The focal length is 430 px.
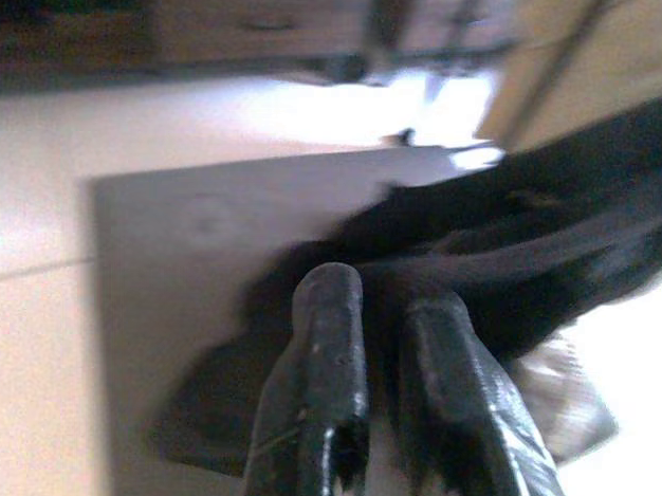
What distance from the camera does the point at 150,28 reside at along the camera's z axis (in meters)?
0.96

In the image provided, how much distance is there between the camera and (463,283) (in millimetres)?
96

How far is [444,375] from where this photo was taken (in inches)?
2.50

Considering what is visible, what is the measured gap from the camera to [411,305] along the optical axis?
0.264ft

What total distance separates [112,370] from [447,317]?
0.44 metres

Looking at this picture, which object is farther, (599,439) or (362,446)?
(599,439)

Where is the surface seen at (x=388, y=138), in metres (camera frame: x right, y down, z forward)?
(0.162, -0.312, 1.220)

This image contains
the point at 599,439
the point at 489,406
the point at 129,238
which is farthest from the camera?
the point at 129,238

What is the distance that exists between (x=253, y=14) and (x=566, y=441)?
1.00 metres

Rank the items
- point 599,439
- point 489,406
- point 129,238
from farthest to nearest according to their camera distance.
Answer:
point 129,238, point 599,439, point 489,406

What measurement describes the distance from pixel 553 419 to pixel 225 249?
0.39 meters

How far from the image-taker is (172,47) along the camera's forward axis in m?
0.96

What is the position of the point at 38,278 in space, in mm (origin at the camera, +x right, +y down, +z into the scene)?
(-569, 60, 833)

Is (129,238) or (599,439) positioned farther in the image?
(129,238)

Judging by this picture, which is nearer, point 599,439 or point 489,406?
point 489,406

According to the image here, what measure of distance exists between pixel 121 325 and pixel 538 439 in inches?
18.49

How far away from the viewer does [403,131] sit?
1245 mm

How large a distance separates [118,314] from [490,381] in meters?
0.47

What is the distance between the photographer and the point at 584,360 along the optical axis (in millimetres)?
423

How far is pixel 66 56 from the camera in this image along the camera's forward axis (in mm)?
937

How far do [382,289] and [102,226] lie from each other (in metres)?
0.52

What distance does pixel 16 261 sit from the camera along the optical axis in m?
0.84

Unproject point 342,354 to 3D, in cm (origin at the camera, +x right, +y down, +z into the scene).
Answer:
(0.2, 1.6, 6.6)
